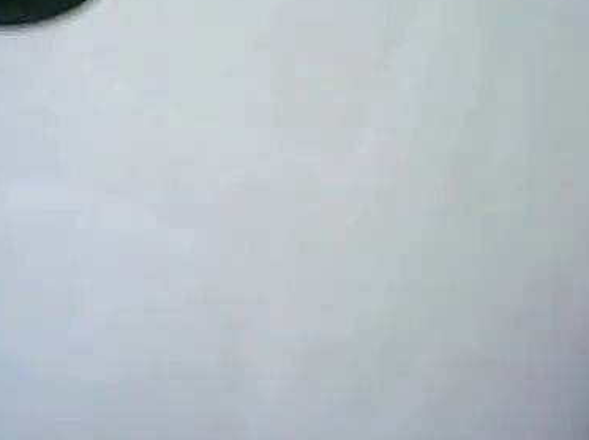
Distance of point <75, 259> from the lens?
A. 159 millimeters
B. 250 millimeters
B. 250 millimeters
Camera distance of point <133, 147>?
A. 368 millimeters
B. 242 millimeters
B. 242 millimeters
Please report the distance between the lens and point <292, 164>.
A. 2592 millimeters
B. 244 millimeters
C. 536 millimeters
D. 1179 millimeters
B. 244 millimeters
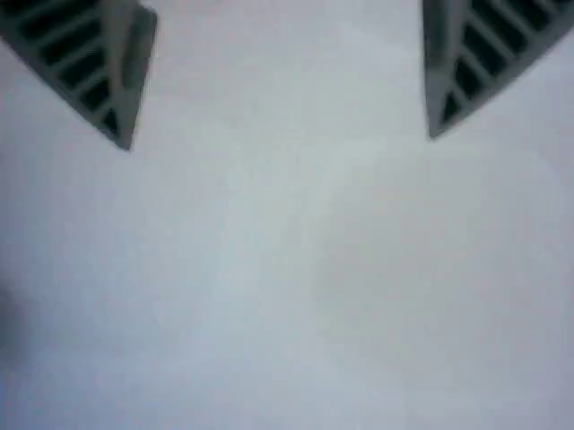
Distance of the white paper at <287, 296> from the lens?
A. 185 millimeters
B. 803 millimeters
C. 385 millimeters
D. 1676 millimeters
A. 185 millimeters
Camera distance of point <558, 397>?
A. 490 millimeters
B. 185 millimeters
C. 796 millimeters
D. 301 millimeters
B. 185 millimeters
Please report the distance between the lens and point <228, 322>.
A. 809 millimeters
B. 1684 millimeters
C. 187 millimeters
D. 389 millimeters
C. 187 millimeters
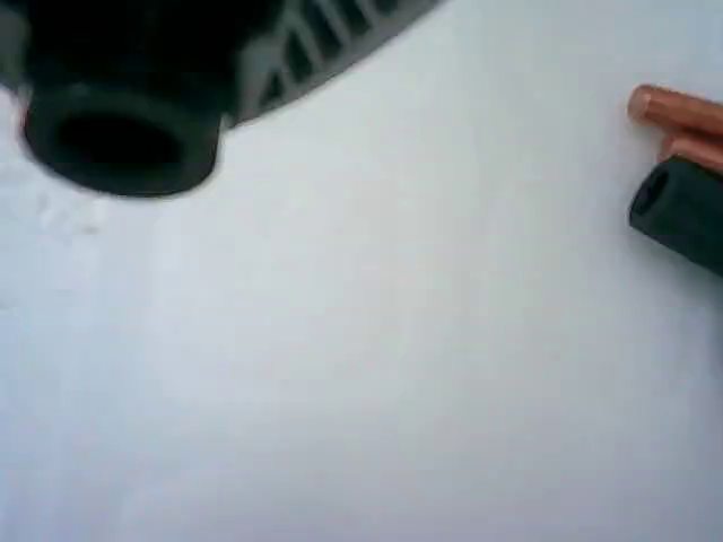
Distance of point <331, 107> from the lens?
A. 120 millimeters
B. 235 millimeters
B. 235 millimeters
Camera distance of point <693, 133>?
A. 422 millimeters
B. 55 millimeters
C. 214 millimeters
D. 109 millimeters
C. 214 millimeters
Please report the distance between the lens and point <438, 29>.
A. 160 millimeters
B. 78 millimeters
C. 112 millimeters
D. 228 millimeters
D. 228 millimeters
